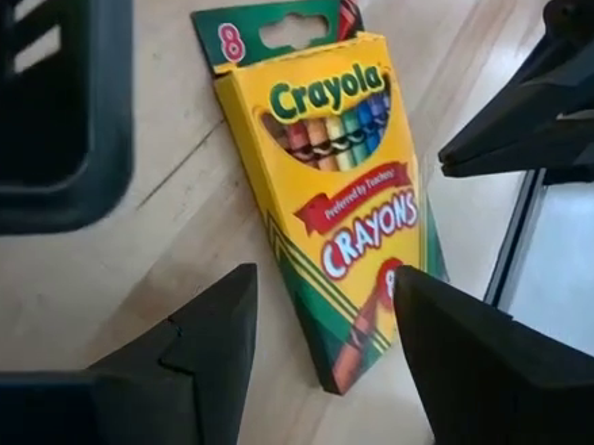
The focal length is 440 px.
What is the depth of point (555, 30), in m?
0.158
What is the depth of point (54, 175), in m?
0.042
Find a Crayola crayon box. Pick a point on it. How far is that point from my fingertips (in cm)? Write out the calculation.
Where the fingertips would meet: at (327, 282), depth ≈ 11.0 cm
Crayola crayon box: at (311, 102), depth ≈ 12.7 cm
Ahead = object depth − fingertip depth = 12.7 − 11.0 = 1.7 cm
Right of the fingertips ≈ -0.3 cm
Down from the fingertips ≈ -4.9 cm
Distance = √(ahead² + right² + down²) = √(1.7² + (-0.3)² + (-4.9)²) = 5.2 cm
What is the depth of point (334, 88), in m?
0.134
